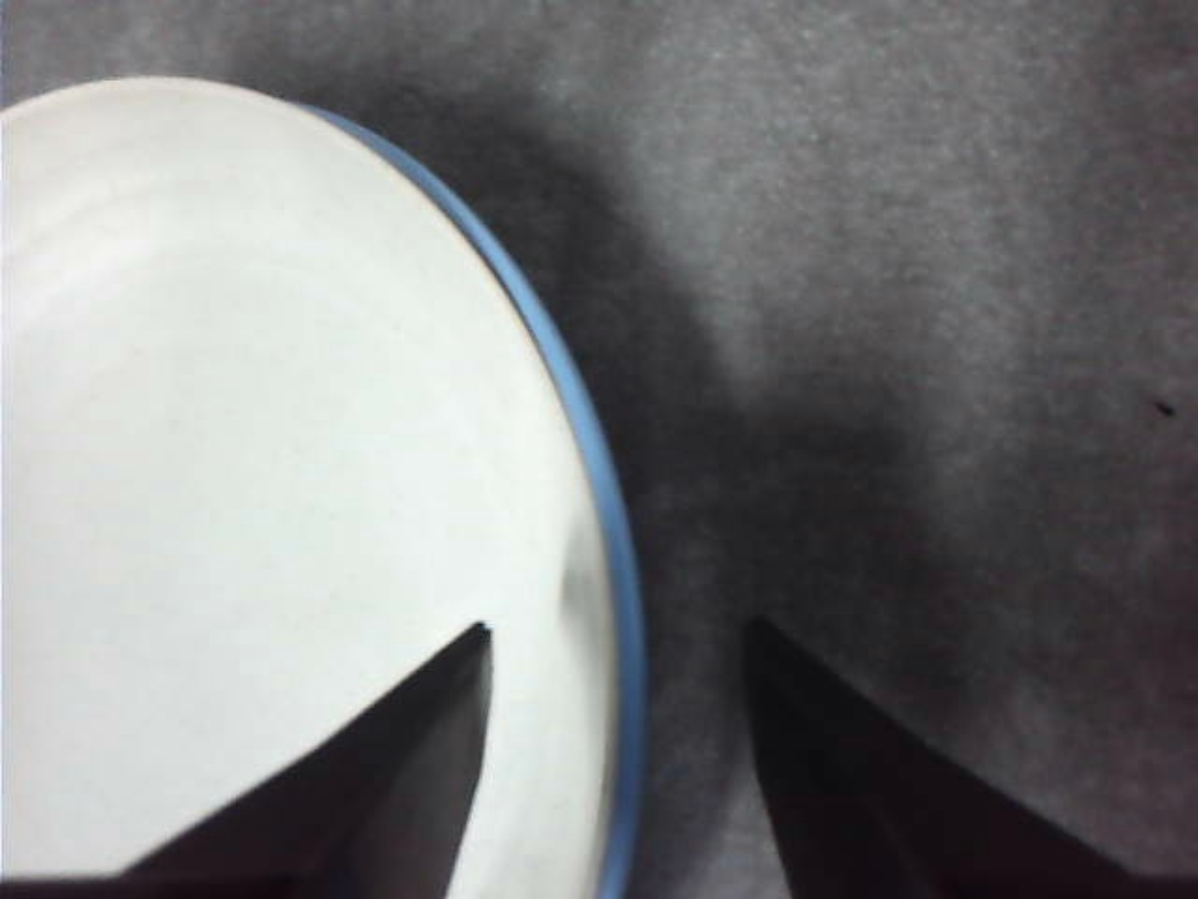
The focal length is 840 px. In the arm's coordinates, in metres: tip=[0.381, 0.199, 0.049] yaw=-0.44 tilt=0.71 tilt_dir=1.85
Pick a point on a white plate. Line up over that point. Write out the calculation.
White plate: at (292, 459)
Where the gripper would land: (664, 642)
Error right in the image ≈ -0.066 m
Error up in the image ≈ 0.031 m
Image right, in the arm's axes = (cos(yaw), sin(yaw)) = (cos(-0.44), sin(-0.44)) = (0.905, -0.426)
Image up, in the arm's axes = (-sin(yaw), cos(yaw)) = (0.426, 0.905)
Move = error right × image right + error up × image up = -0.066 × (0.905, -0.426) + 0.031 × (0.426, 0.905) = (-0.047, 0.056) m
Goal = tip + move = (0.381, 0.199) + (-0.047, 0.056) = (0.334, 0.255) m
Length of the move = √((-0.047)² + 0.056²) = 0.073 m
Lined up to begin with (within 0.02 m)? 0.073 ≥ 0.02, so no
